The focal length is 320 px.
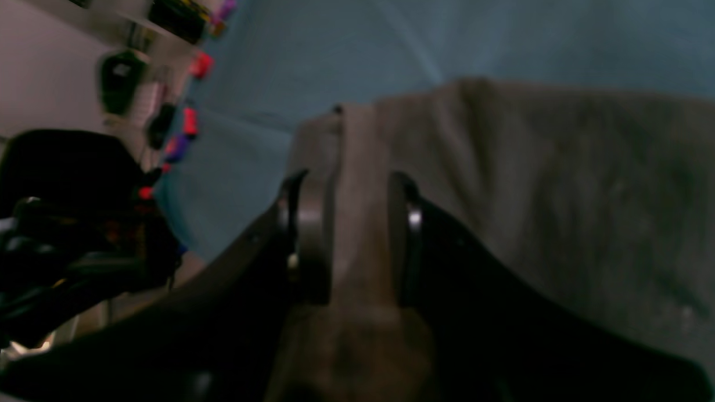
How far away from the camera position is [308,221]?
0.086 meters

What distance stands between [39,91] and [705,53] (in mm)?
1790

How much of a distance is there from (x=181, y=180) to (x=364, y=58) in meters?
0.374

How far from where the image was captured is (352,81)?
0.876 feet

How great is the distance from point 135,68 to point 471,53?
1076 mm

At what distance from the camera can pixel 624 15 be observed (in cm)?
14.2

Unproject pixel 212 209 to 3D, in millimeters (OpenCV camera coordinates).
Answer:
(-183, 11, 402)

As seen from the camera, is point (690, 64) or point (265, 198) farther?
point (265, 198)

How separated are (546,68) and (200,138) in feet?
1.520

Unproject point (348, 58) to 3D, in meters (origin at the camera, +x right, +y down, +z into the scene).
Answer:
(-0.008, -0.123, 0.276)

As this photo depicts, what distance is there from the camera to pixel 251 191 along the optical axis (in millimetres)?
348

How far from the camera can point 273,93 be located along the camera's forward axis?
13.82 inches

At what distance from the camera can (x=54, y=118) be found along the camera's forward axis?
1278 mm

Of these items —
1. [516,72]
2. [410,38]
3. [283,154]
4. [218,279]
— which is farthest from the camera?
[283,154]

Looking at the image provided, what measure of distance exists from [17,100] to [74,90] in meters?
0.186

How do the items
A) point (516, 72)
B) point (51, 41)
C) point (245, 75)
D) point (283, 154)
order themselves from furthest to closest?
point (51, 41), point (245, 75), point (283, 154), point (516, 72)

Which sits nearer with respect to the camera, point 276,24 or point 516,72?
point 516,72

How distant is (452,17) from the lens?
21.0 cm

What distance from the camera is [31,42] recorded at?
1.135m

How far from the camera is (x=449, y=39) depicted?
0.686 feet

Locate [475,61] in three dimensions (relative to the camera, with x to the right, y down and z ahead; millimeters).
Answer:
(71, -84, 191)

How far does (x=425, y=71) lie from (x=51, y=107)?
166.8 centimetres
